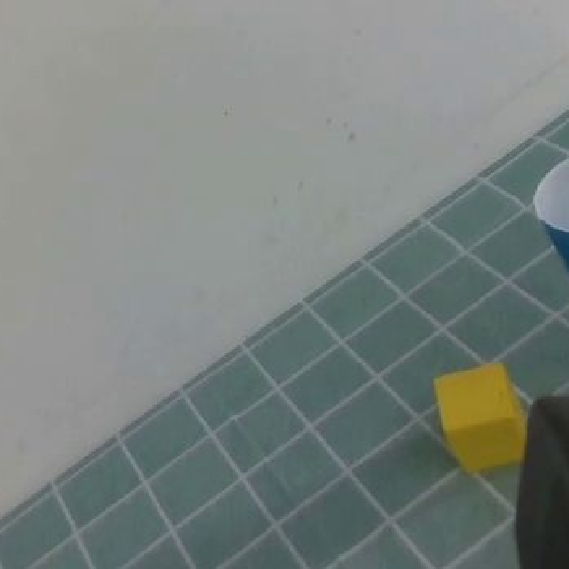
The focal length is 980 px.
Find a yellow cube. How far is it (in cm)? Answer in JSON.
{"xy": [483, 419], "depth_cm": 49.6}
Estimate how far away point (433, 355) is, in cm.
59.5
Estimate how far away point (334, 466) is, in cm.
56.2
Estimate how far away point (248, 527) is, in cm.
55.4
